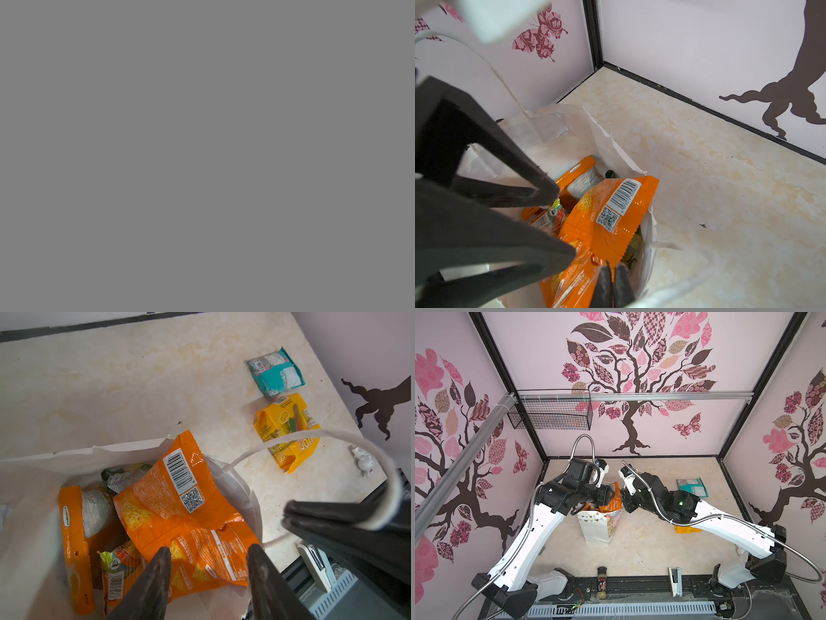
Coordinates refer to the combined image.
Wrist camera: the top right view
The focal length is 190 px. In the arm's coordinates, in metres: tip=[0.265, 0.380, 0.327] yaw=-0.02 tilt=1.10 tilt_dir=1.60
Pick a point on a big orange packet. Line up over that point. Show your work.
Big orange packet: at (606, 222)
Spot straight below the gripper: (627, 304)
Offset right in the image ≈ -0.009 m
Offset up in the image ≈ 0.046 m
Image right, in the arm's axes = (cos(yaw), sin(yaw)) = (cos(-0.02), sin(-0.02)) = (1.000, -0.020)
Image up, in the arm's axes = (-sin(yaw), cos(yaw)) = (0.020, 1.000)
Move = offset right × image right + offset up × image up = -0.009 × (1.000, -0.020) + 0.046 × (0.020, 1.000) = (-0.008, 0.046) m
Target = tip + move = (0.265, 0.380) + (-0.008, 0.046) = (0.257, 0.426) m
Distance to move = √((-0.008)² + 0.046²) = 0.047 m
Lined up to begin with (within 0.02 m)? 0.047 ≥ 0.02, so no
